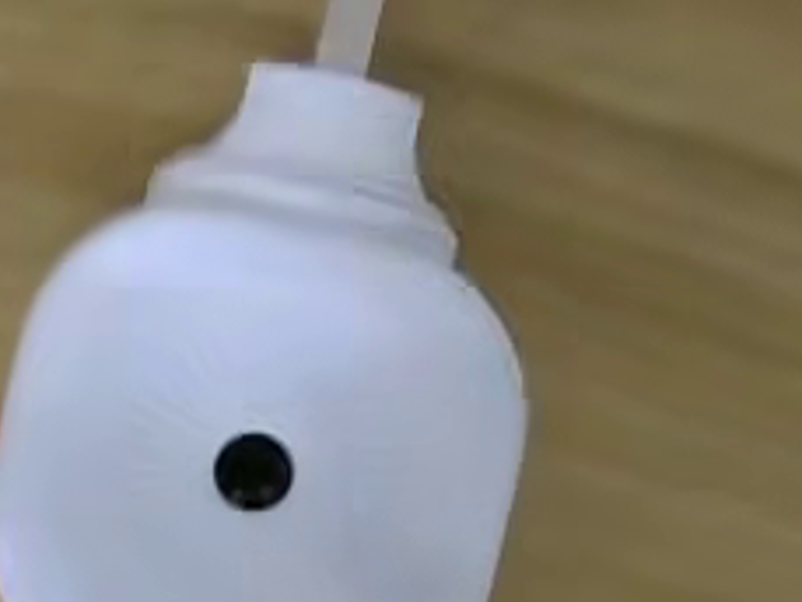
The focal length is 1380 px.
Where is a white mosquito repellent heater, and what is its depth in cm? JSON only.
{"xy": [267, 411], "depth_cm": 13.8}
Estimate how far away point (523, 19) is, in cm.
18.4
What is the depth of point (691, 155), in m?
0.19
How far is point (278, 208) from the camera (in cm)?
14.3
